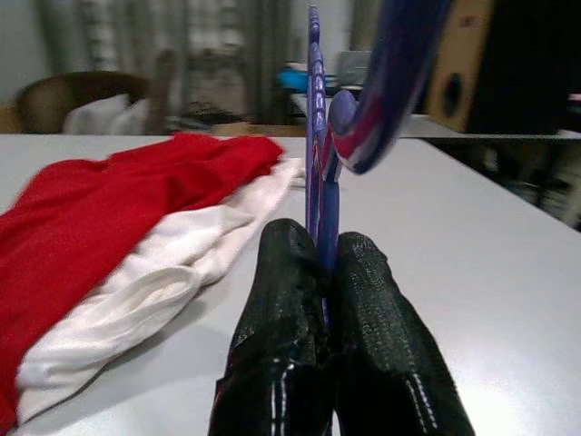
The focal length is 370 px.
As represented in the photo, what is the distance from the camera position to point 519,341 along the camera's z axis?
266mm

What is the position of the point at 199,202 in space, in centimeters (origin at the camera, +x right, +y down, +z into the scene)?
(-8.3, -1.3, 34.6)

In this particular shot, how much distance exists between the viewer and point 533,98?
843 millimetres

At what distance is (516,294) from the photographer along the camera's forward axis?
0.32m

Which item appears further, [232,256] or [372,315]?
[232,256]

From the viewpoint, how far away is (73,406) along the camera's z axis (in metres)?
0.20

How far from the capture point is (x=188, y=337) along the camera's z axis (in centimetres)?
25.4

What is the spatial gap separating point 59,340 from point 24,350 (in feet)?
0.05

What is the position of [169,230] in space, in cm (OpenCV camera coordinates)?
(-9.7, 1.1, 30.1)

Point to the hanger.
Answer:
(320,144)

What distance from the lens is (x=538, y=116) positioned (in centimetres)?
86.1

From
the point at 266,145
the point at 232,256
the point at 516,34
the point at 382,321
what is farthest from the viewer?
the point at 516,34

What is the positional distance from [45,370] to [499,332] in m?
0.30

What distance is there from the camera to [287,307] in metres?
0.06

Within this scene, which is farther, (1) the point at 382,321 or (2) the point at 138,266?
(2) the point at 138,266

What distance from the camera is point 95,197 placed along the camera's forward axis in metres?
0.32

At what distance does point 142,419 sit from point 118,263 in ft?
0.34

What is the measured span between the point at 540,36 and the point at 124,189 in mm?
913
